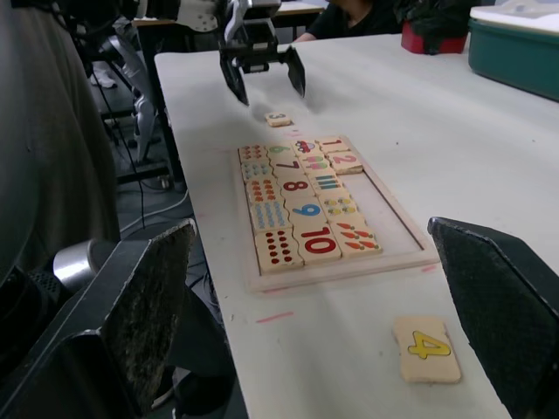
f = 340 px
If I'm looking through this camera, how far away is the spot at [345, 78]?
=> 0.566m.
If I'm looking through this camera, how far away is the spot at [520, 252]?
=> 0.071m.
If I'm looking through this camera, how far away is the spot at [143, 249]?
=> 0.072m.
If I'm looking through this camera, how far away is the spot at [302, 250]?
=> 0.233m.
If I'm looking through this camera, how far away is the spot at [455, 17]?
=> 0.627m.
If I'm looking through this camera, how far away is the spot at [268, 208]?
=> 0.275m.
